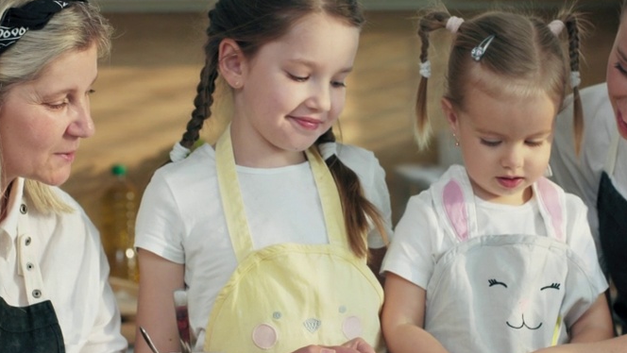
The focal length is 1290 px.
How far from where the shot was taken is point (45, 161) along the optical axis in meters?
1.61

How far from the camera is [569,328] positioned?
1.84 metres

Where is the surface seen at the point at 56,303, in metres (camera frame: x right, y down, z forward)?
(-0.34, 0.17, 1.69)

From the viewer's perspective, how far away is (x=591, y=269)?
1.82 metres

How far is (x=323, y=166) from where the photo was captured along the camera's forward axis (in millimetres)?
1870

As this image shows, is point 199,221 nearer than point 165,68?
Yes

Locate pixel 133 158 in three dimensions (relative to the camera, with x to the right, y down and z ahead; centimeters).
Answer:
(-46, -5, 329)

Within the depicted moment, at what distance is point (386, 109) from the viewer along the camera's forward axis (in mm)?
3454

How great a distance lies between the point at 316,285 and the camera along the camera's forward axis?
176 centimetres

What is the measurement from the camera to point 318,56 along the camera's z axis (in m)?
1.75

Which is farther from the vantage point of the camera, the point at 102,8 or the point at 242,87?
the point at 102,8

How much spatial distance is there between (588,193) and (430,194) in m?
0.35

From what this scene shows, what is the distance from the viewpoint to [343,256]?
179cm

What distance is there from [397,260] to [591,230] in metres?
0.39

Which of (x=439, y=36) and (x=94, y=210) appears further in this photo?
(x=94, y=210)

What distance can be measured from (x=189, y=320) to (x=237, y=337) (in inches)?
3.5

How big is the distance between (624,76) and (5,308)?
909 mm

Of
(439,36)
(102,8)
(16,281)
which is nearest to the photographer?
(16,281)

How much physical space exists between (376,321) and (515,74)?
1.28 feet

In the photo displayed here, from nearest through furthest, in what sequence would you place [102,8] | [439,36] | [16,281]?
1. [16,281]
2. [439,36]
3. [102,8]

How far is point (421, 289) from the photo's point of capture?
179cm

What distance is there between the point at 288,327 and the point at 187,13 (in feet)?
5.56

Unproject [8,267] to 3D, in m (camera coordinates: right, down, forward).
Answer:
(-0.40, 0.12, 1.66)
